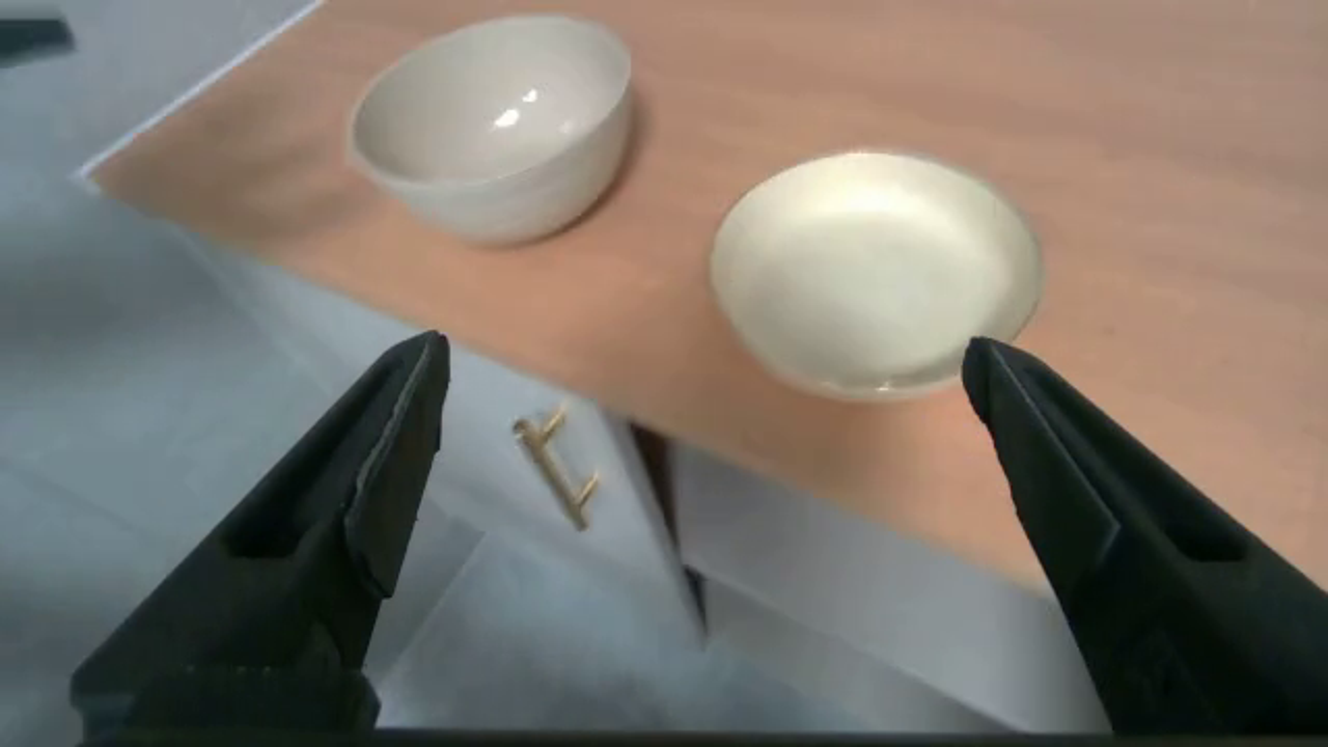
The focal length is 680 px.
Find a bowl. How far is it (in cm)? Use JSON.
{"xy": [490, 123], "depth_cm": 41.5}
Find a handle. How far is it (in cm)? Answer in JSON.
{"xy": [532, 434], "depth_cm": 40.7}
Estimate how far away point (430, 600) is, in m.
1.052
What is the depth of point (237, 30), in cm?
54.4
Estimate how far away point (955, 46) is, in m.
0.443
